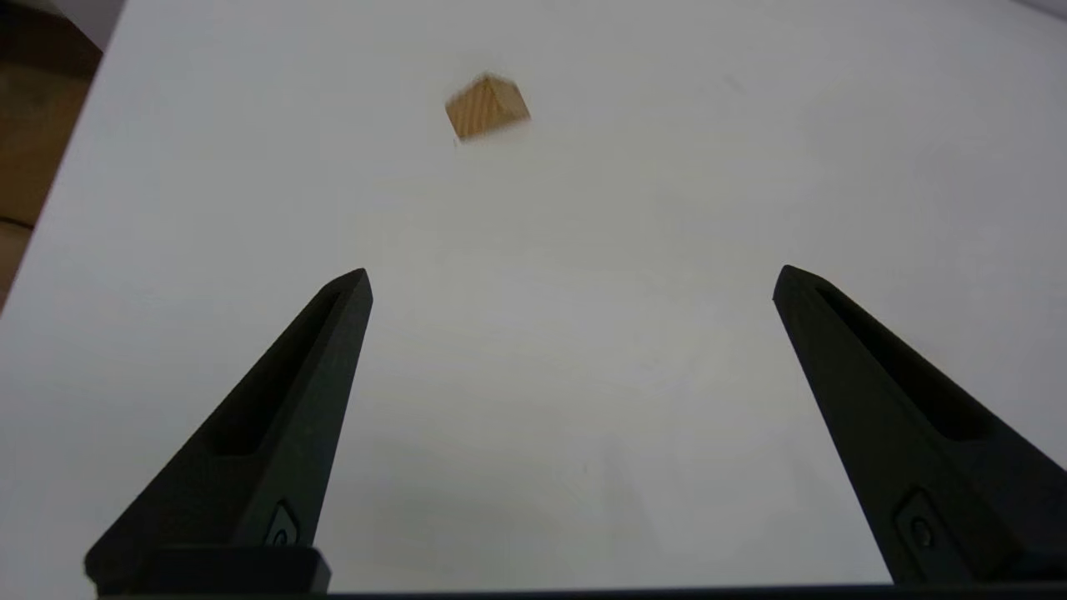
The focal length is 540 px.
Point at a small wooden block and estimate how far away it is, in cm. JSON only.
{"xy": [487, 107], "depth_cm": 31.2}
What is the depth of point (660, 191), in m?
0.350
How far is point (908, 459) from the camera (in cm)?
8.0
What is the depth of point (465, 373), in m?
0.308
